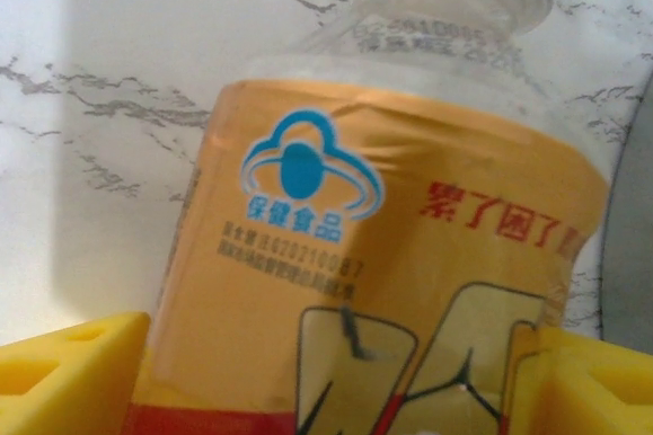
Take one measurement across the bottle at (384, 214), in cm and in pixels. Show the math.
True size ~ 6.0 cm
Opposite edges: (197, 165), (572, 263)
Apparent size = sqrt((572 - 197)**2 + (263 - 165)**2) = 388 px
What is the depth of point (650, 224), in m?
0.106
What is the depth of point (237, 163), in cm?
6.5
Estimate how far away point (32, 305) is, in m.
0.089
